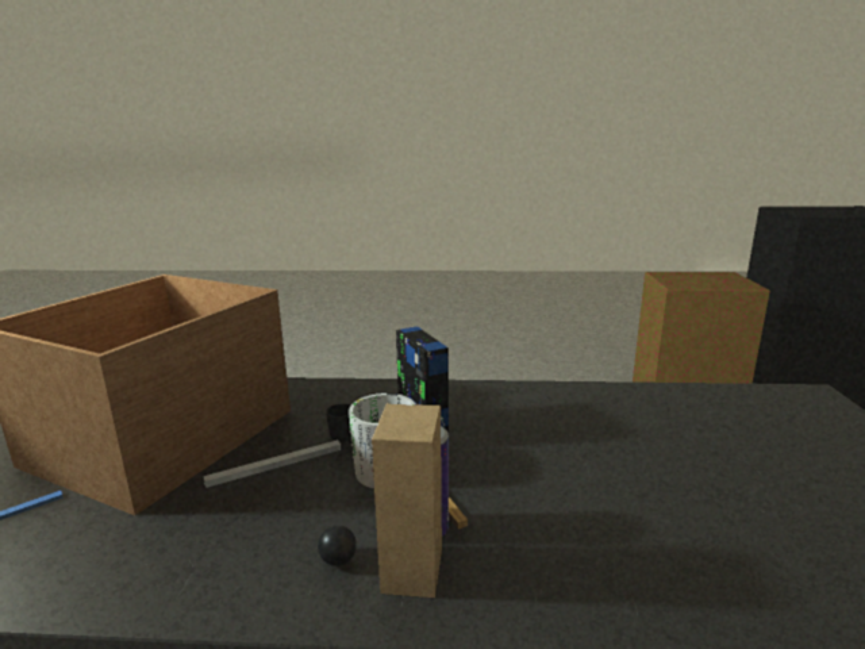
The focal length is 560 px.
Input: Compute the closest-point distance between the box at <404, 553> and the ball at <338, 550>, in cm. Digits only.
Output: 3.6
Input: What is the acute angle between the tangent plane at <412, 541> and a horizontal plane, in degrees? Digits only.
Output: 90
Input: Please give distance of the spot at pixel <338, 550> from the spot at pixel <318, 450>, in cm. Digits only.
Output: 24.6
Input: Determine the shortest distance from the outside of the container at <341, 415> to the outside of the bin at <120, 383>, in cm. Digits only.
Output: 10.7
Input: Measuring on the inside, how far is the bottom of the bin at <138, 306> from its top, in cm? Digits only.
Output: 21.3
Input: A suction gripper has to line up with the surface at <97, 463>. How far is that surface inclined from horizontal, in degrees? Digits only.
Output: 90
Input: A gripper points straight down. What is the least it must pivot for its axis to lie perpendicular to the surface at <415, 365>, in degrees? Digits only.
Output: 90
